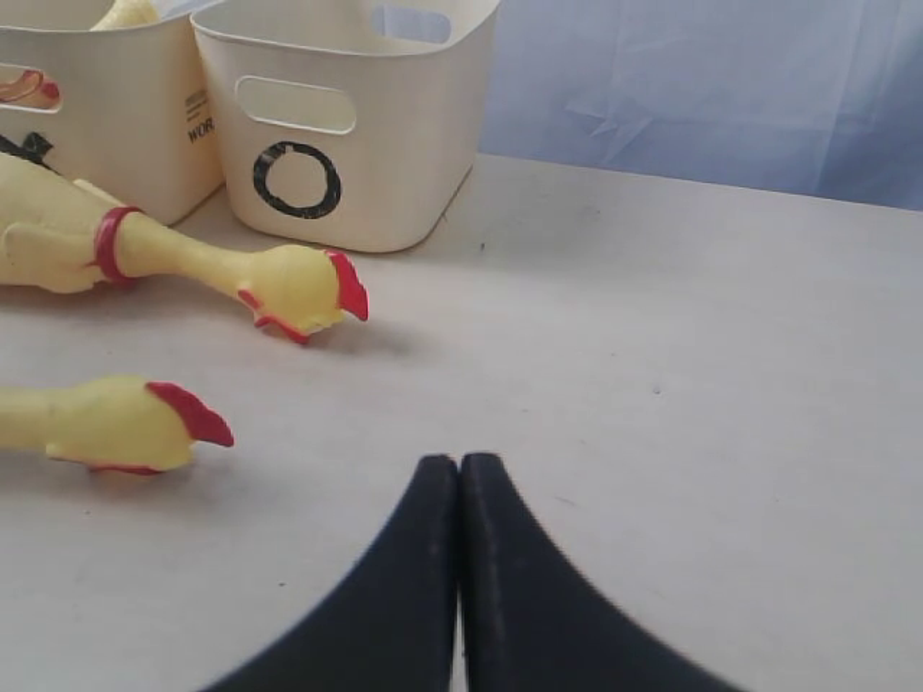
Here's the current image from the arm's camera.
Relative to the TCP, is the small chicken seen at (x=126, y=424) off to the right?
No.

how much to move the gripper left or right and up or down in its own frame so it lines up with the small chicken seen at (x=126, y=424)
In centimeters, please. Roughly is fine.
14 centimeters to the left; 7 centimeters down.

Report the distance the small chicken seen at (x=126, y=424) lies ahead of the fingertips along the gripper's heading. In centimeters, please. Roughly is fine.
Around 16 centimeters.

